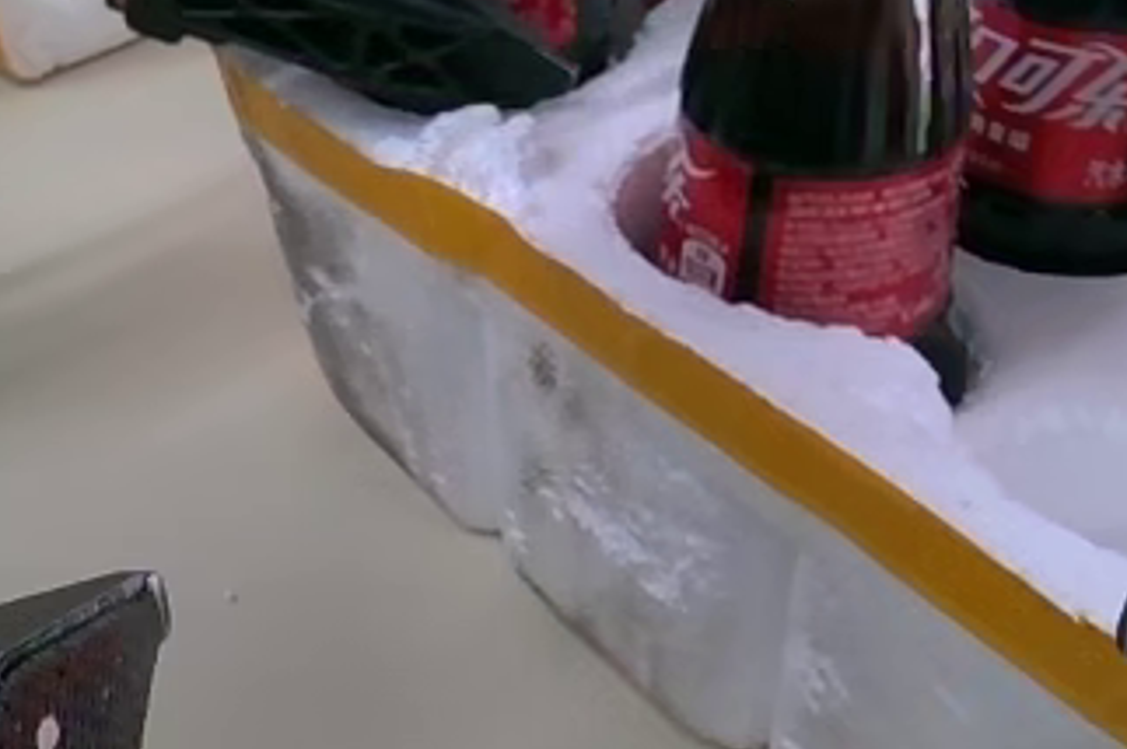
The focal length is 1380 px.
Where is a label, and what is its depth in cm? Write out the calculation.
Pixel: (1083, 117)
Edges: (1069, 205), (1097, 36)
Span in the image = √((1097 − 1069)² + (205 − 36)²) = 171 px
Actual span ≈ 3.0 cm
Depth = focal length × actual span / span in the image = 1380 × 3.0 / 171 = 24.2 cm
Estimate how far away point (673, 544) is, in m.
0.238
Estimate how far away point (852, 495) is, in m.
0.188
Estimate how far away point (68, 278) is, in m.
0.412
